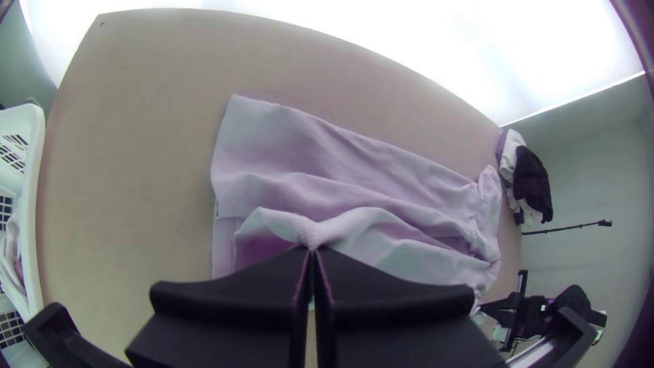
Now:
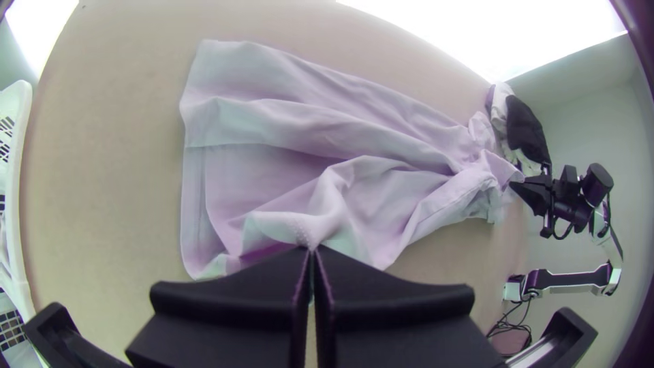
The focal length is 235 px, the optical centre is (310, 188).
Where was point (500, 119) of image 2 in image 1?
[508, 169]
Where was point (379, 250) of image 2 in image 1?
hidden
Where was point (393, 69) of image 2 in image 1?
[414, 128]
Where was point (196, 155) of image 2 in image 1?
[226, 225]
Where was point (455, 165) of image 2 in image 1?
[463, 227]
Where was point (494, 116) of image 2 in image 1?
[503, 166]
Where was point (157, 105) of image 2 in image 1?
[186, 168]
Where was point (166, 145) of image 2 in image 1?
[196, 213]
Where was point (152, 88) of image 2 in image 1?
[180, 147]
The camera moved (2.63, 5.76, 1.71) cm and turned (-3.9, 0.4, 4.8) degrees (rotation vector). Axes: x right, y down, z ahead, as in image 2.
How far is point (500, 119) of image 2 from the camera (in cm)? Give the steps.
In image 1: (508, 169)
Lens distortion: too large to triangulate
Estimated depth ≈ 48.7 cm
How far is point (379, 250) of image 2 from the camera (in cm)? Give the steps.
In image 1: hidden, so can't triangulate
Estimated depth ≈ 23.9 cm
